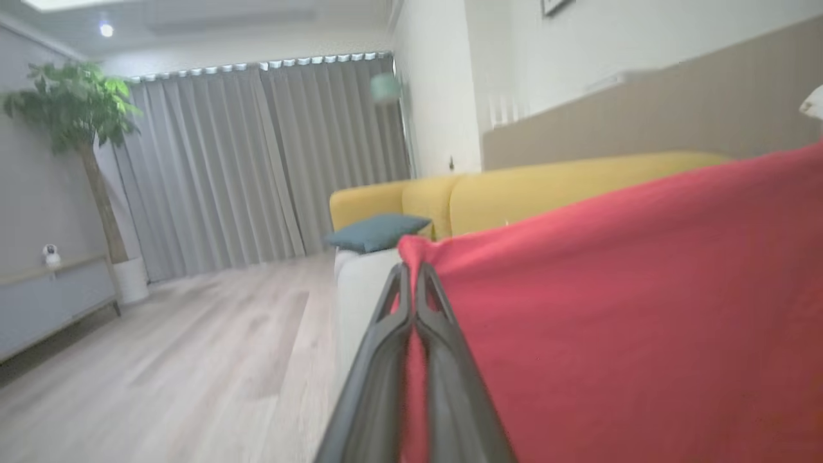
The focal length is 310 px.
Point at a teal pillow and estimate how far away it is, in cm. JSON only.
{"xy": [376, 232], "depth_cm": 170.5}
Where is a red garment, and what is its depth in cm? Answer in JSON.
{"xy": [611, 321], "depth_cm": 11.2}
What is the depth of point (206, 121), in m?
3.24
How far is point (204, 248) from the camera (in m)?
3.43
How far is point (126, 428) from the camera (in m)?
1.06
